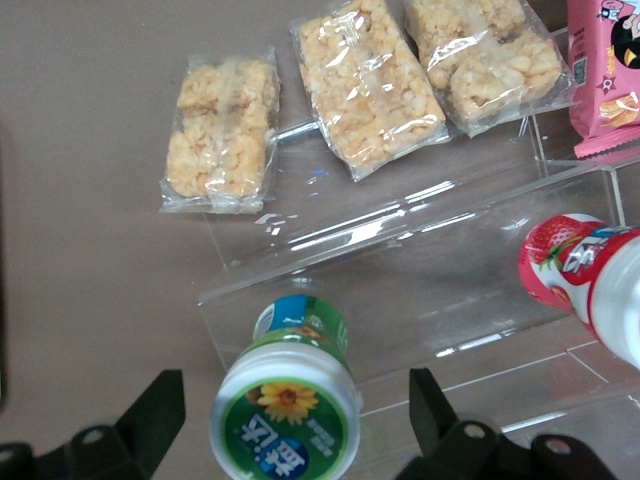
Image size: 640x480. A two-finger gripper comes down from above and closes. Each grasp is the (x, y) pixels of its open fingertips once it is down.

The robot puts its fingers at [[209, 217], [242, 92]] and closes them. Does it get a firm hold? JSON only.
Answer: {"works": false, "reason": "slips"}

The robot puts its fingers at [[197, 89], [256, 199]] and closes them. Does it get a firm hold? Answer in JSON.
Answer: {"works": false, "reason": "too_narrow"}

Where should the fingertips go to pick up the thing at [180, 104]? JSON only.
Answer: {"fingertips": [[164, 126], [293, 130]]}

